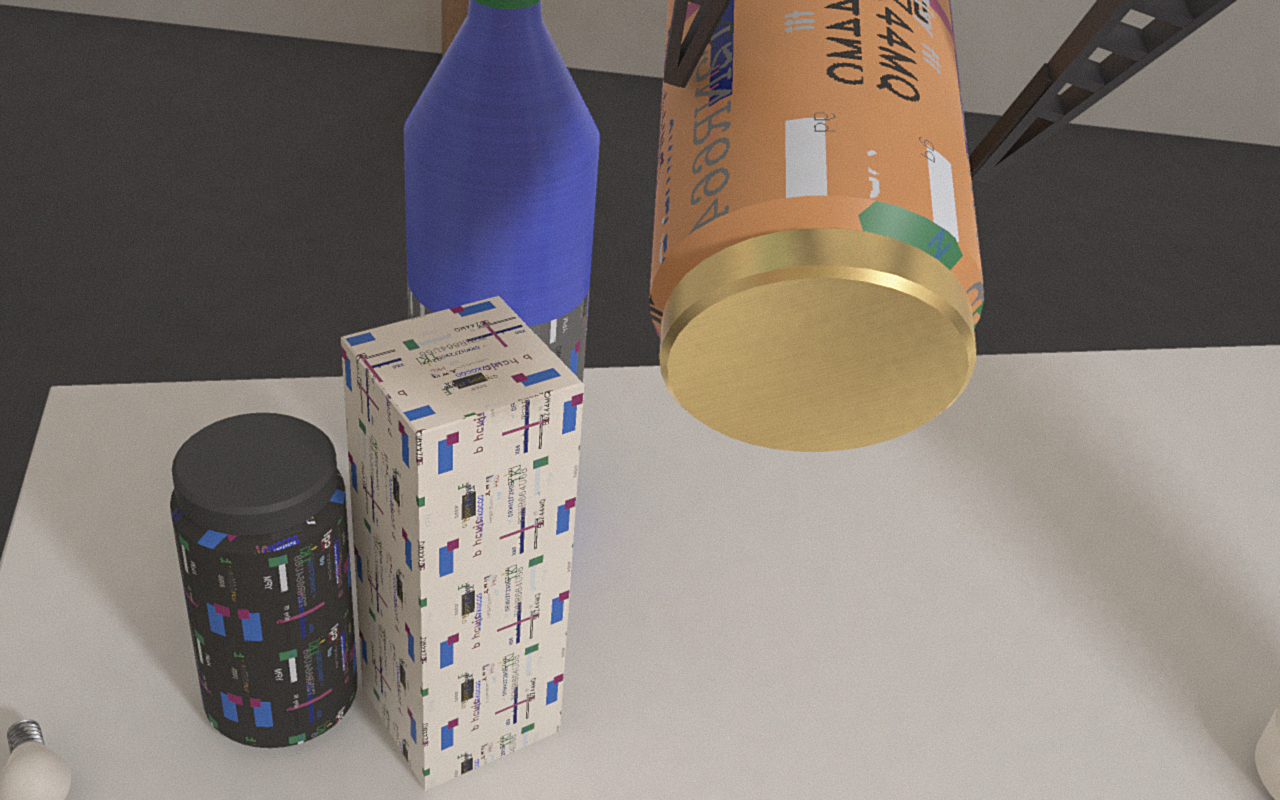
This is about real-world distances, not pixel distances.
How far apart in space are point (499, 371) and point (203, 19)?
288.0 cm

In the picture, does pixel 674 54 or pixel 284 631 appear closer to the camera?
pixel 674 54

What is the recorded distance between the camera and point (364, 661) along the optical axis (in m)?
0.627

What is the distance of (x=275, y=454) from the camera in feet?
1.810

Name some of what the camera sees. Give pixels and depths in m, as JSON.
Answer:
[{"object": "bulb", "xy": [32, 766], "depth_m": 0.560}, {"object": "box", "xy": [462, 530], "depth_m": 0.519}]

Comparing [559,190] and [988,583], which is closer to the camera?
[559,190]

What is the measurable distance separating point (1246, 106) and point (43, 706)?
2.999m

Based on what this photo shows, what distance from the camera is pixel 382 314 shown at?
7.280ft

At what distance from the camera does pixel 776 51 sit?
0.338m

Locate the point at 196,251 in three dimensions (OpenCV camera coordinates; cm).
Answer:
(-76.5, -25.6, 232.7)

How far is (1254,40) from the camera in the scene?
292.1 centimetres

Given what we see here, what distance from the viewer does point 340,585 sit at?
57.7 centimetres

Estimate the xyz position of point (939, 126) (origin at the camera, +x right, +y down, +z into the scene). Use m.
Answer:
(0.075, -0.068, 0.336)

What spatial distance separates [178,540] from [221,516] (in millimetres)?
35

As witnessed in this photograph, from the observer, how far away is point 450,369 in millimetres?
511

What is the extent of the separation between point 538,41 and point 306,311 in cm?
171.0

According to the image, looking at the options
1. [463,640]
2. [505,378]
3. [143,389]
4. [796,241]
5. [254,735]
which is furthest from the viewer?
[143,389]

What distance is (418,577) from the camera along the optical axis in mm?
522
